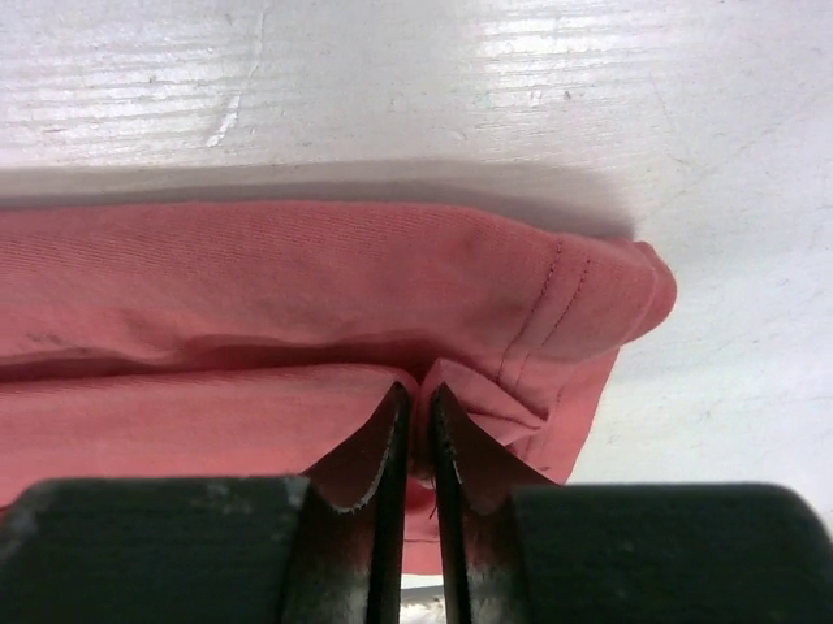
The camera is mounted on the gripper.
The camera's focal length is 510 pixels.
How far away from the viewer does the cloth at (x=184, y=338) sit? Tell me briefly.
Close to 13.6 cm.
Is my end effector aligned on the cloth inside 3 cm?
No
